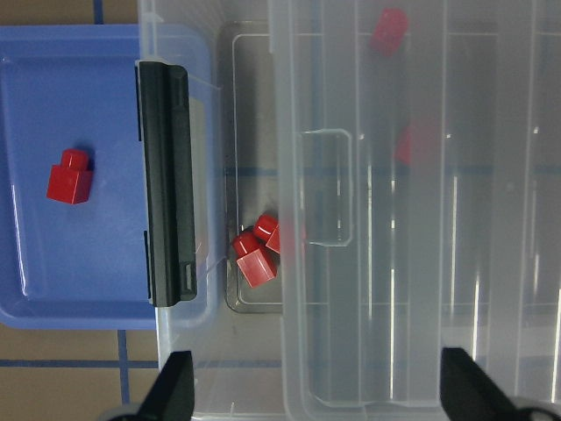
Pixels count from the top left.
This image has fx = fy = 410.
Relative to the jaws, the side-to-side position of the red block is 24.8 cm to the left.
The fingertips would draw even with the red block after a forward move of 29.3 cm.
